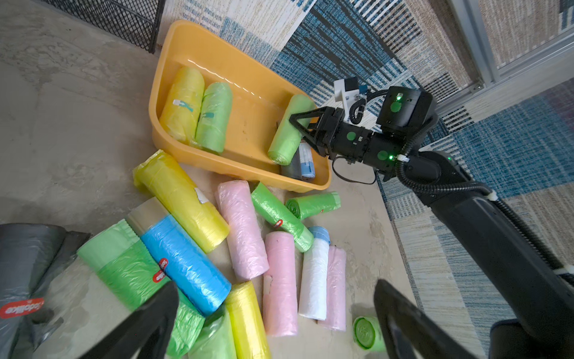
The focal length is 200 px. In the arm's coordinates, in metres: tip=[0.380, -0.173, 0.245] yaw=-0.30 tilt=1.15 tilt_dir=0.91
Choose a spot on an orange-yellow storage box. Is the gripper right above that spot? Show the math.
Orange-yellow storage box: at (174, 40)
Going straight down, the gripper lands at: (167, 300)
Offset right in the image ≈ -0.094 m (as if seen from straight overhead; perspective puts the point's pixel right of the landing spot)
Offset up in the image ≈ 0.341 m
Image right, in the arm's axes = (cos(yaw), sin(yaw)) = (cos(-0.30), sin(-0.30)) = (0.955, -0.296)
Image up, in the arm's axes = (-sin(yaw), cos(yaw)) = (0.296, 0.955)
Move = offset right × image right + offset up × image up = -0.094 × (0.955, -0.296) + 0.341 × (0.296, 0.955) = (0.011, 0.353) m
Target = tip + move = (0.380, -0.173) + (0.011, 0.353) = (0.391, 0.180) m
Distance to move = √(0.011² + 0.353²) = 0.353 m
Lined up (within 0.02 m)? 0.353 ≥ 0.02, so no
